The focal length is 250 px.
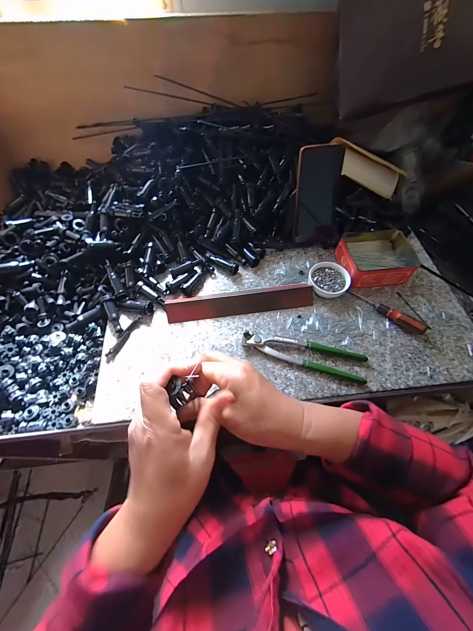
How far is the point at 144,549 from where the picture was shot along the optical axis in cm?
18.3

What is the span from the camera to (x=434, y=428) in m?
0.762

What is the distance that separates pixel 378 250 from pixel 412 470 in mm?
431

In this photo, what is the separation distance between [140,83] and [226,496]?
2.707 feet

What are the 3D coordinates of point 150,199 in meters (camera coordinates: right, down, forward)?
(-0.164, -0.223, 0.483)

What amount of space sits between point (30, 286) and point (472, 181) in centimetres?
88.1

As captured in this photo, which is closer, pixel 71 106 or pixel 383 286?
pixel 383 286

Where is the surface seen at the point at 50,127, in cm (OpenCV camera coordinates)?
(-41.6, -42.0, 56.3)

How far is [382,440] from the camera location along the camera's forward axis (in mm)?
251

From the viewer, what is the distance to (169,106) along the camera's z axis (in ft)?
1.813

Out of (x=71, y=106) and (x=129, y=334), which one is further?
(x=71, y=106)

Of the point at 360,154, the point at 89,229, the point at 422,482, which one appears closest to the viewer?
the point at 422,482

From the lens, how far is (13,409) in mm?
374

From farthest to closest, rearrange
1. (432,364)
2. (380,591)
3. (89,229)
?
(89,229) → (432,364) → (380,591)

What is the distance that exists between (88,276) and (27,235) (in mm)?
122

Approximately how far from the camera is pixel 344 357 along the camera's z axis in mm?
412

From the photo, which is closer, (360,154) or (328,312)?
(328,312)

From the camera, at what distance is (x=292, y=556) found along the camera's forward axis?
0.228 m

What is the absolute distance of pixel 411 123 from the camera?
0.567 metres

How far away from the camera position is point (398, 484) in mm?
251

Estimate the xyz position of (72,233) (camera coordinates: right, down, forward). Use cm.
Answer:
(-30.4, -15.2, 46.5)

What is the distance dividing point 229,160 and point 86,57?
13.36 inches

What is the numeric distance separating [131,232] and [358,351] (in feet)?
1.542
